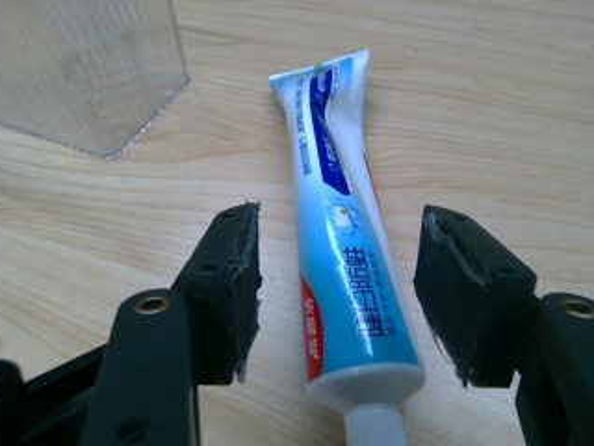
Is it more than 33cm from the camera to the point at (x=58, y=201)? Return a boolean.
False
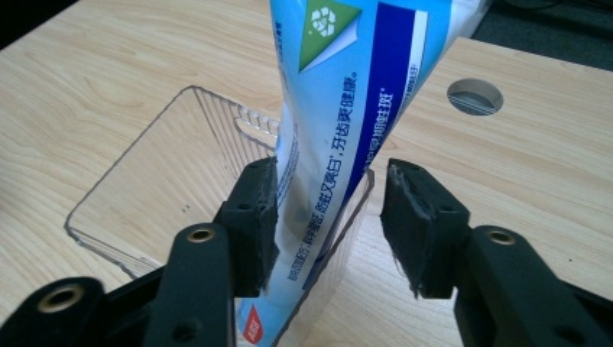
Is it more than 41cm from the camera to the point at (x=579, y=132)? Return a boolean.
False
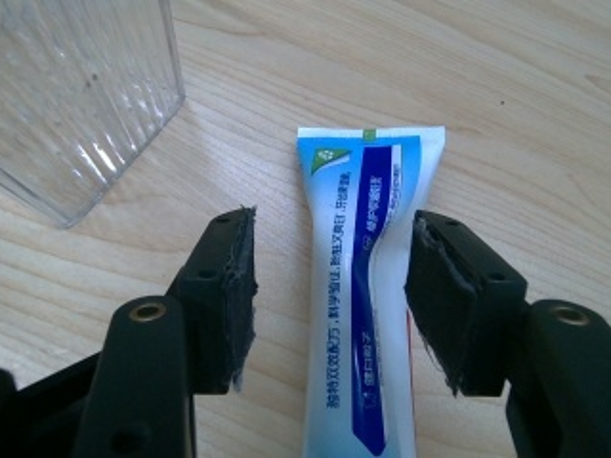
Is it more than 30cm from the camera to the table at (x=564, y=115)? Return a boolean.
False
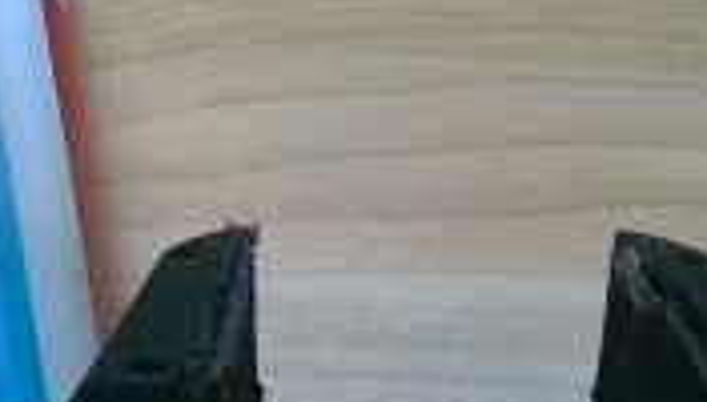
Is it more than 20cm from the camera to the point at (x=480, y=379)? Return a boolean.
False
